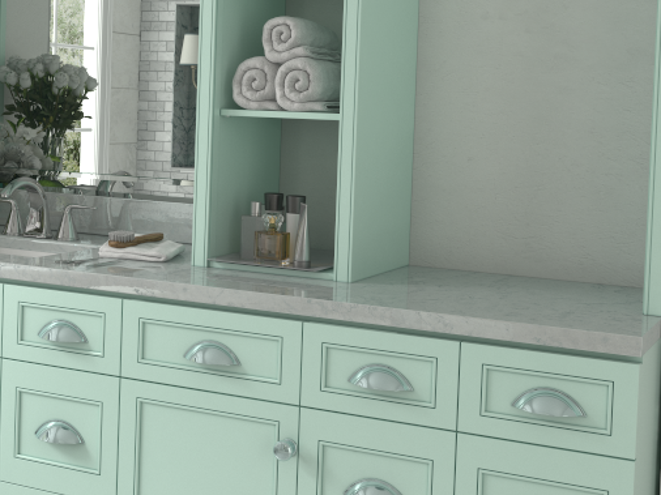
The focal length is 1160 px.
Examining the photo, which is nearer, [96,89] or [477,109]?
[477,109]

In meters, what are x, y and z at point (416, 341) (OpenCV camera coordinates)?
(0.20, 0.22, 2.76)

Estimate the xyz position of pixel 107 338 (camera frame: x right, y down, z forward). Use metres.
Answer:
(-0.60, 0.24, 3.13)

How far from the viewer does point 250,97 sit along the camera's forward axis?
10.6 ft

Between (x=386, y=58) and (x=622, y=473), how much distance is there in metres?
1.29

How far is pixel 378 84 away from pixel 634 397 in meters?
1.13

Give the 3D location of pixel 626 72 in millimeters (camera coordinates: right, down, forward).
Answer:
(821, -486, 3203)

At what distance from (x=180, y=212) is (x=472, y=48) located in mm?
1119

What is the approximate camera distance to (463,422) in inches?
108

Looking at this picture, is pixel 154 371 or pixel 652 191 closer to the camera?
pixel 652 191

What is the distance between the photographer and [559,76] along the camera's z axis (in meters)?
3.28

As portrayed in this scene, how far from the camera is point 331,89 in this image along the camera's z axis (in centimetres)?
324

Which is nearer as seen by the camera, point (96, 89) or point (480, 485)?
point (480, 485)

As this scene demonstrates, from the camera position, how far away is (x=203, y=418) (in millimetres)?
3037

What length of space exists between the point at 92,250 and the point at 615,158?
159 cm

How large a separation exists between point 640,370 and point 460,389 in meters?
0.41

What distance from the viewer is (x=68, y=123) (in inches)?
157

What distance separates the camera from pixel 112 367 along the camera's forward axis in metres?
3.13

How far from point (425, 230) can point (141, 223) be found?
1.00m

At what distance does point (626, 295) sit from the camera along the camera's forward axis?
3.10 meters

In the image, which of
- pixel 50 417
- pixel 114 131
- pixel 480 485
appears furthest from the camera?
pixel 114 131

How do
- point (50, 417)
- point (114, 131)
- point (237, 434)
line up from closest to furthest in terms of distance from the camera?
point (237, 434) → point (50, 417) → point (114, 131)

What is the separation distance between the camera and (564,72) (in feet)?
10.7
